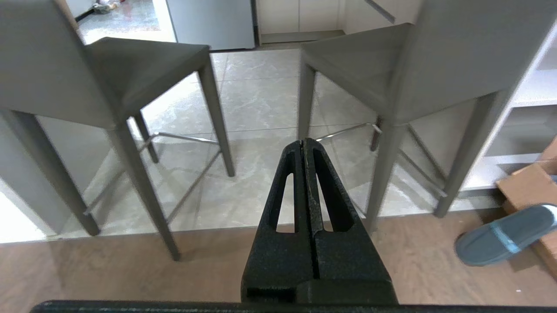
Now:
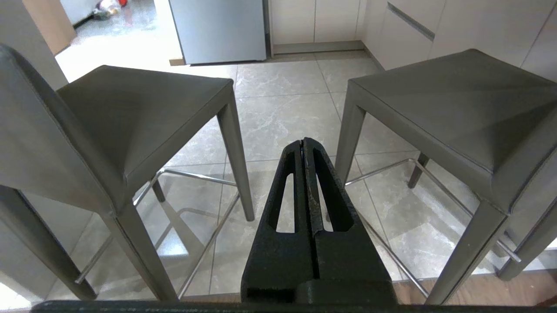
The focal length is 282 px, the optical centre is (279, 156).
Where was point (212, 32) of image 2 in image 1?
[204, 22]
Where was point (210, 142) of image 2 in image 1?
[200, 117]
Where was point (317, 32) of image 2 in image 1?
[301, 21]
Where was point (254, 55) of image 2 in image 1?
[243, 44]
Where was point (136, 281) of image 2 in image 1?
[133, 220]
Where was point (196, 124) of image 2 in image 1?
[178, 74]
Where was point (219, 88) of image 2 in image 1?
[198, 50]
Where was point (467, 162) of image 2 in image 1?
[370, 92]
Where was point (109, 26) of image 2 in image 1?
[109, 19]
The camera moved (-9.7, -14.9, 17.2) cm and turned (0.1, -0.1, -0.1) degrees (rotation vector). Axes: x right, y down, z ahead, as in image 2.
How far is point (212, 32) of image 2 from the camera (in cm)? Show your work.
Same point in image 1: (204, 22)
Lens distortion: small
Corrected for the turn = (204, 22) rotated by (-0.1, 0.1, 0.1) degrees = (205, 23)
Shift in y = 23 - 32 = -9 px, too small to triangulate
Estimated depth ≈ 194.3 cm
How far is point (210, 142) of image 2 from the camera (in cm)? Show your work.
Same point in image 1: (200, 117)
Lens distortion: small
Corrected for the turn = (200, 117) rotated by (-0.1, 0.1, 0.1) degrees = (201, 117)
Shift in y = 117 - 142 = -25 px
Pixels from centre = 117 - 156 = -39 px
Depth = (focal length × move down - pixels from centre × move ahead) / shift = (282 × (-14.9) - (-39) × 17.2) / (-25) = (-4201.8 - (-670.8)) / (-25) = -3531 / (-25) = 141.2 cm
